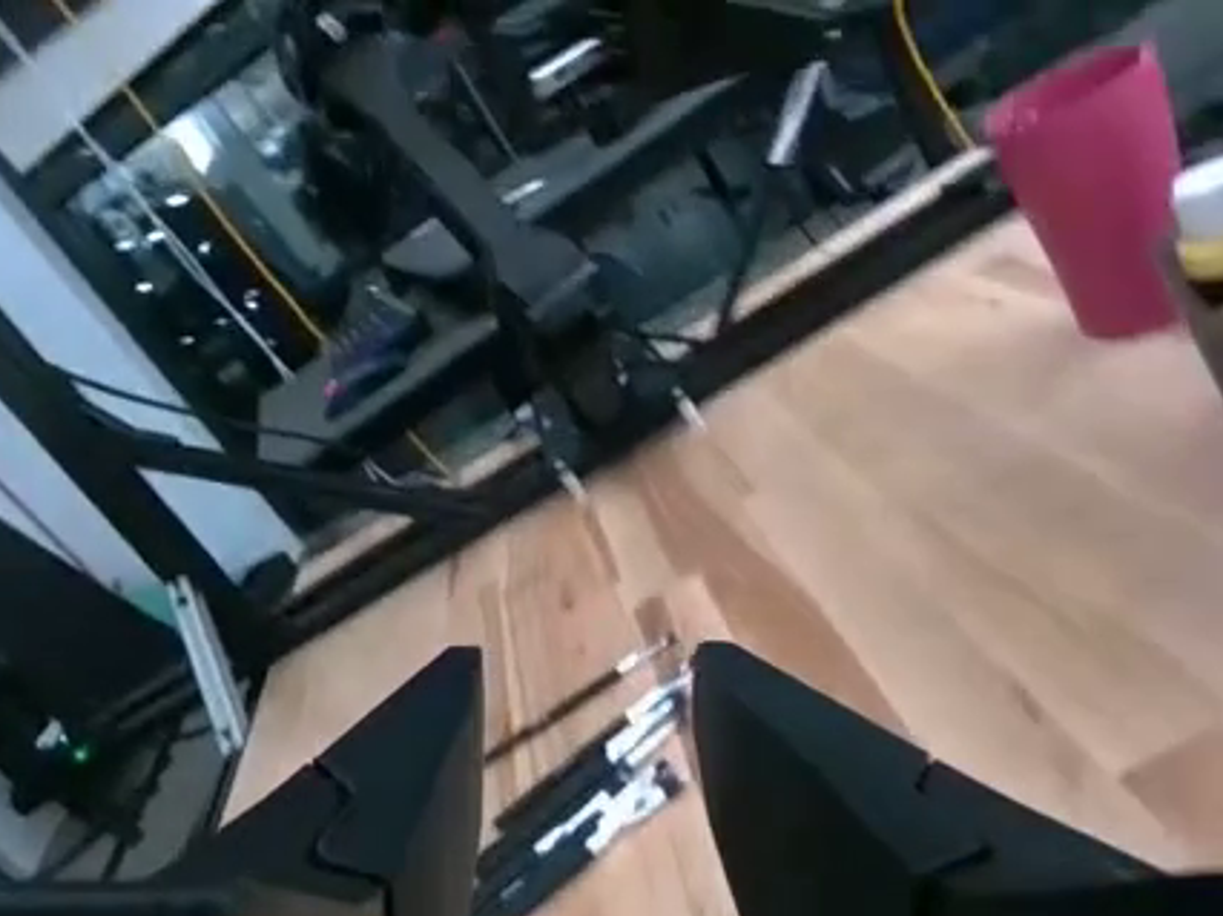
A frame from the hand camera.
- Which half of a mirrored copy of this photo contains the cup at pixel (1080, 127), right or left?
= left
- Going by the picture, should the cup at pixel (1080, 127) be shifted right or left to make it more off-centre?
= right
